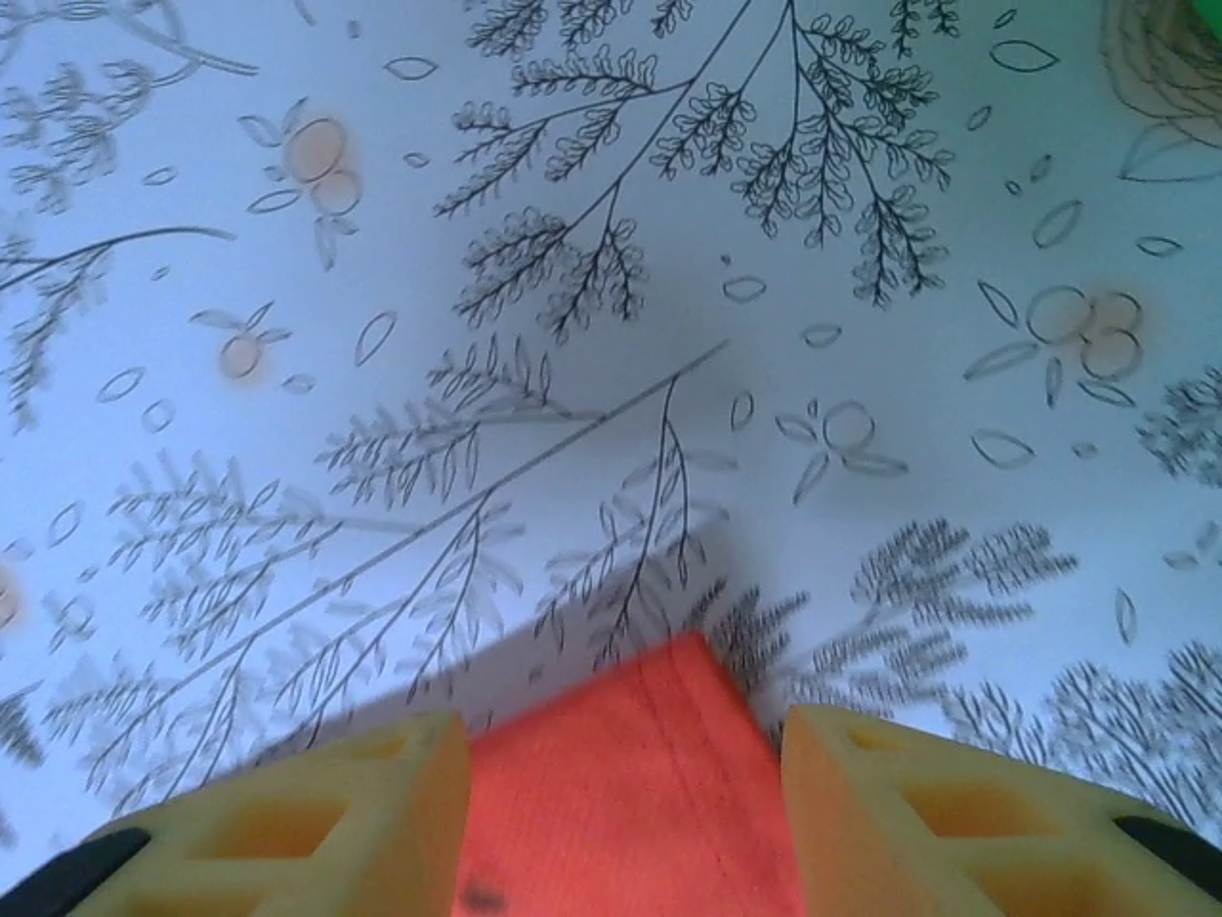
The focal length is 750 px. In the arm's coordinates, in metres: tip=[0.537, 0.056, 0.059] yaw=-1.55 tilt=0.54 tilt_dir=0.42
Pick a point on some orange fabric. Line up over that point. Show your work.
Orange fabric: pixel (625, 801)
Where the gripper would land: (669, 677)
Error right in the picture ≈ -0.008 m
Error up in the picture ≈ -0.022 m
Picture right, in the arm's axes = (cos(yaw), sin(yaw)) = (cos(-1.55), sin(-1.55)) = (0.021, -1.000)
Picture up, in the arm's axes = (-sin(yaw), cos(yaw)) = (1.000, 0.021)
Move = error right × picture right + error up × picture up = -0.008 × (0.021, -1.000) + (-0.022) × (1.000, 0.021) = (-0.022, 0.008) m
Target = tip + move = (0.537, 0.056) + (-0.022, 0.008) = (0.515, 0.064) m
Length of the move = √((-0.022)² + 0.008²) = 0.023 m
Lined up before the move (within 0.02 m)? 0.023 ≥ 0.02, so no
